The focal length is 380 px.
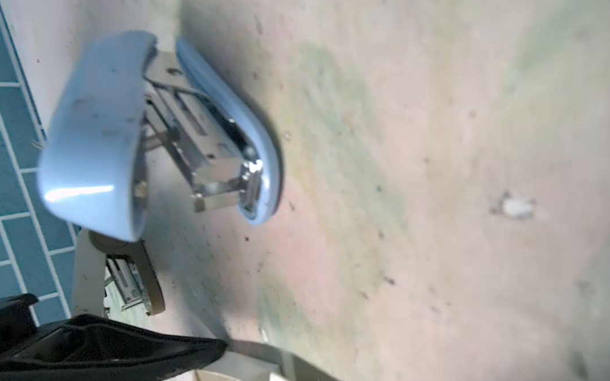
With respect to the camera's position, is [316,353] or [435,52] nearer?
[435,52]

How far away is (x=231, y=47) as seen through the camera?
117 mm

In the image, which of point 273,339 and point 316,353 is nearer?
point 316,353

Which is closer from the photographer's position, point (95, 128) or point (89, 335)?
point (95, 128)

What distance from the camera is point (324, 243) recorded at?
0.312 feet

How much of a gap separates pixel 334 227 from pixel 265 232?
0.036m

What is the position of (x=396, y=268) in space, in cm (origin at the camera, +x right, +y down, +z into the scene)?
(1.9, 1.5, 7.4)

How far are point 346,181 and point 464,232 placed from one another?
31 mm

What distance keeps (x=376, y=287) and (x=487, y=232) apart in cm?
3.1

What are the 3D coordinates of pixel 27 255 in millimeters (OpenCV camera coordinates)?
(-430, 106, 703)

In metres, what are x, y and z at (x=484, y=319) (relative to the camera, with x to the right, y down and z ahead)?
(0.030, 0.020, 0.058)

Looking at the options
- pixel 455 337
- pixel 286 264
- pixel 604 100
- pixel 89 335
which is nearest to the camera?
pixel 604 100

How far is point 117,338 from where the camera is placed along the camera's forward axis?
18.2 centimetres

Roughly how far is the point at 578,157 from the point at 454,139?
1.9 cm

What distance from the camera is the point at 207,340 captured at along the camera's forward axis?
169 millimetres

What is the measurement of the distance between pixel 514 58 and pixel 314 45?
45 millimetres

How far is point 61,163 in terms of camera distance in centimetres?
9.0

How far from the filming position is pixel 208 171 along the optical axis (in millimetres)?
103

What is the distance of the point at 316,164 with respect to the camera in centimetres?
9.2

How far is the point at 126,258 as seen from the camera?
27.8cm

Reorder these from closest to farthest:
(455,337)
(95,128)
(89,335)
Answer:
(455,337) < (95,128) < (89,335)

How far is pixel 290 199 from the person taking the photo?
0.105 meters

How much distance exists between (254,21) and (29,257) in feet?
2.444
